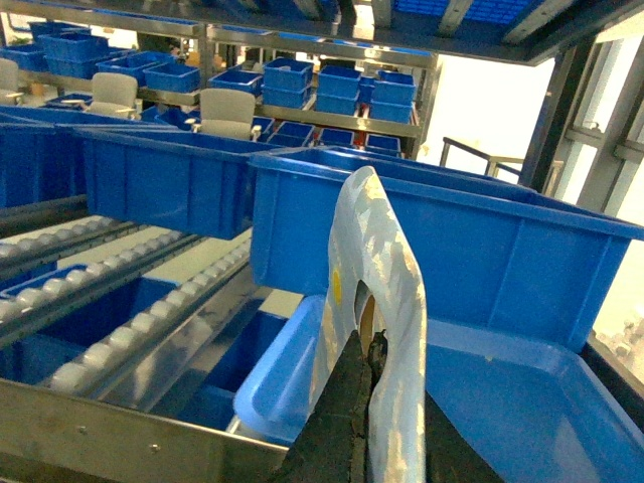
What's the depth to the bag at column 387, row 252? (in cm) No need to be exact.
9cm
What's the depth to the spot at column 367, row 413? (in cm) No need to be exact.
8cm
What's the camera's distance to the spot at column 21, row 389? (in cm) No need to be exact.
30cm
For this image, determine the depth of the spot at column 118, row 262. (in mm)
606mm
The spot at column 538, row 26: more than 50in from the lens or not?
no
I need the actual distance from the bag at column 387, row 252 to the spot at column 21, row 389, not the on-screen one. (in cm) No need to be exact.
33cm
